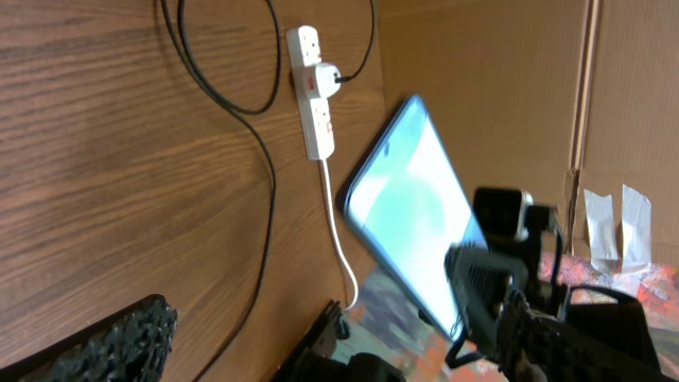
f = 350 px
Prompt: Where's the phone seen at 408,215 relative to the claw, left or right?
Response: right

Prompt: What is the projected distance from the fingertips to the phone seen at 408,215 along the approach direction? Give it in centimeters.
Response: 8

